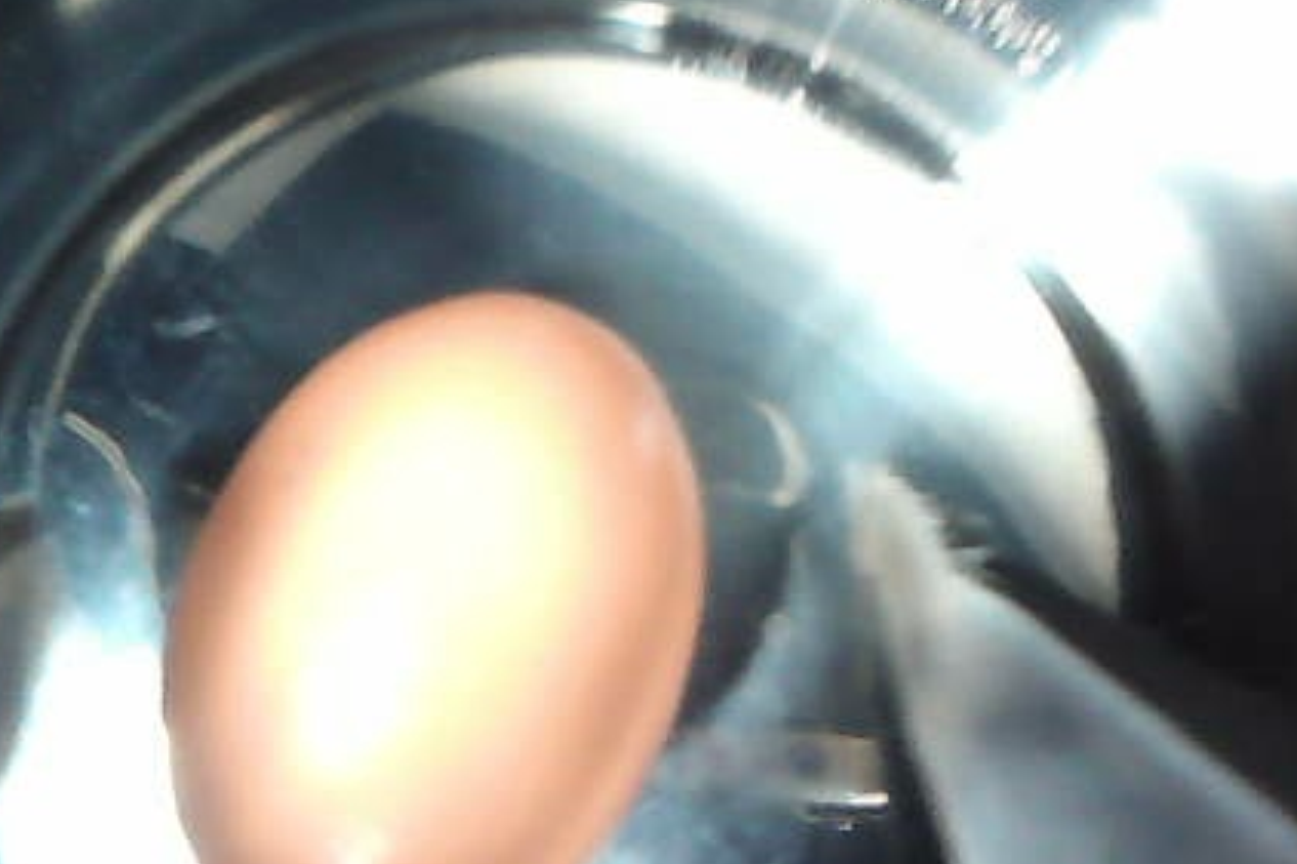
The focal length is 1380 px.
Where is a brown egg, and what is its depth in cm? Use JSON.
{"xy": [431, 647], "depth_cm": 10.1}
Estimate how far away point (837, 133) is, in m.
0.17
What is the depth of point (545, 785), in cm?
10.2
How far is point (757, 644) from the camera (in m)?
0.16
